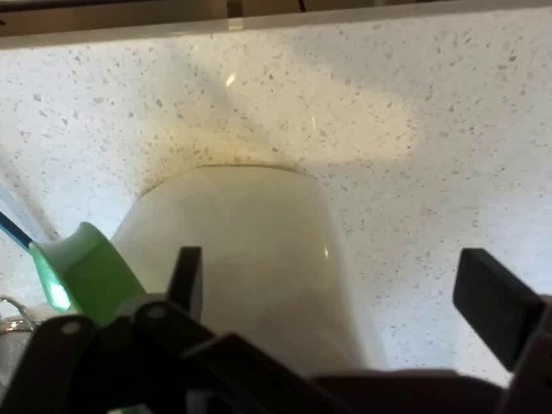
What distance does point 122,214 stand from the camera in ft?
1.068

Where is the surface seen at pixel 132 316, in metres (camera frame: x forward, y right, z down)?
(0.112, -0.035, 0.026)

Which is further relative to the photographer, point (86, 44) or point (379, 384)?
point (86, 44)

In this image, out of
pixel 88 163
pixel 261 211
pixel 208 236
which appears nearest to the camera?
pixel 208 236

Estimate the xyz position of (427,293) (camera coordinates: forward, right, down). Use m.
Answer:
(0.371, 0.115, 0.066)

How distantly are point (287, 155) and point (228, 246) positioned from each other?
98 millimetres

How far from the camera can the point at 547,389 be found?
86 mm

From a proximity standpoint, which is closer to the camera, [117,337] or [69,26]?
[117,337]

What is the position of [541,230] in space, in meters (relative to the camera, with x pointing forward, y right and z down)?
(0.338, 0.180, 0.016)

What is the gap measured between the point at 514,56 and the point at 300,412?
0.852ft

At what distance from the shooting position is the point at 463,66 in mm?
273

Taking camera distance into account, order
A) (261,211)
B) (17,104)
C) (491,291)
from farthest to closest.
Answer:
(17,104) > (261,211) > (491,291)

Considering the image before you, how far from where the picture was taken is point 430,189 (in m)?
0.319

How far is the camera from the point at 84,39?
0.869ft

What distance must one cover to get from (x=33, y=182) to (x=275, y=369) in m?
0.280

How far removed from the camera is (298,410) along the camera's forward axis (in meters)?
0.076

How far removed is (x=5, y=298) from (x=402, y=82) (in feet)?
1.106

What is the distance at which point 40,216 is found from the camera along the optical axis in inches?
12.81

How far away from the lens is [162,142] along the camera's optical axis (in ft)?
0.968

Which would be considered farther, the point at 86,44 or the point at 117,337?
the point at 86,44

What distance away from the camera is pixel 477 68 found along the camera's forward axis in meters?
0.274

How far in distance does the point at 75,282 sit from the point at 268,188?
143 millimetres

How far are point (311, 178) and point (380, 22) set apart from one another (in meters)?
0.100
